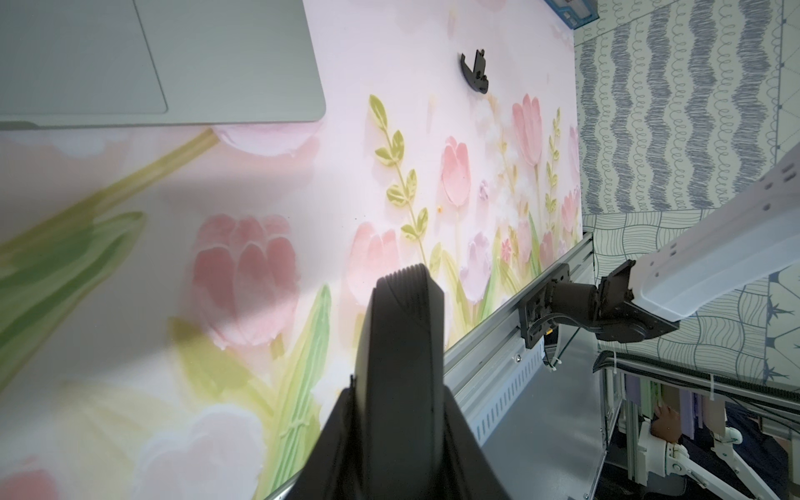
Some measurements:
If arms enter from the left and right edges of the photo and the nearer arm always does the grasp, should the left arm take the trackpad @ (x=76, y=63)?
Yes
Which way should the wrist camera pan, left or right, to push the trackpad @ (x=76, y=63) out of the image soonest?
Right
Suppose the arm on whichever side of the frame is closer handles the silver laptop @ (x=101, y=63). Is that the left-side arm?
Yes
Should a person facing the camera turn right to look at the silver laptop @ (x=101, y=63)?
Yes
